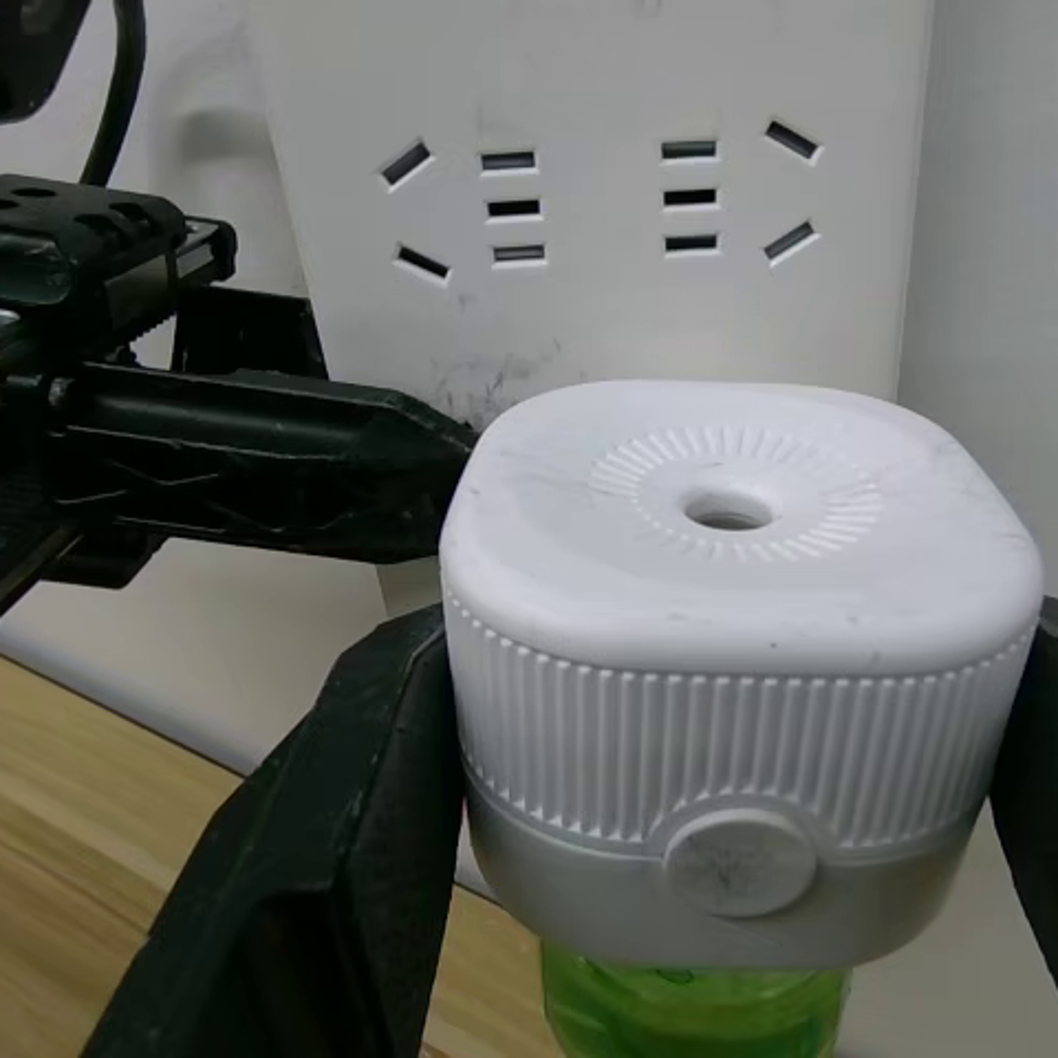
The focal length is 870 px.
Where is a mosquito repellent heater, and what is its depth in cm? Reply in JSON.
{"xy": [741, 596], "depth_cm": 6.9}
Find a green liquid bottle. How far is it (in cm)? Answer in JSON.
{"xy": [695, 1019], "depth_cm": 9.5}
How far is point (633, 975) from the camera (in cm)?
9.1
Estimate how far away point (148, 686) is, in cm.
37.7
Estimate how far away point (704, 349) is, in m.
0.120
